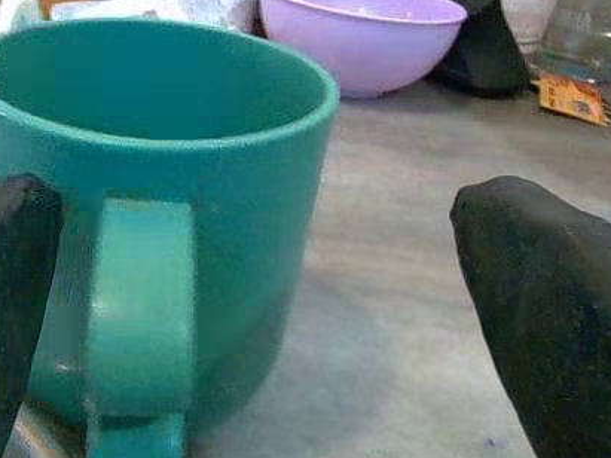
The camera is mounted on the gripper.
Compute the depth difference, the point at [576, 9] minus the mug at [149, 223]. 37.8 centimetres
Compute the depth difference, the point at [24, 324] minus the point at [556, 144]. -31.1 centimetres
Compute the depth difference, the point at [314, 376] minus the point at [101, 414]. 9.9 centimetres
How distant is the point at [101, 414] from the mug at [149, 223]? 3.0 centimetres
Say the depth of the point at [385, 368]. 19.6 centimetres
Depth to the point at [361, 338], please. 20.7 centimetres
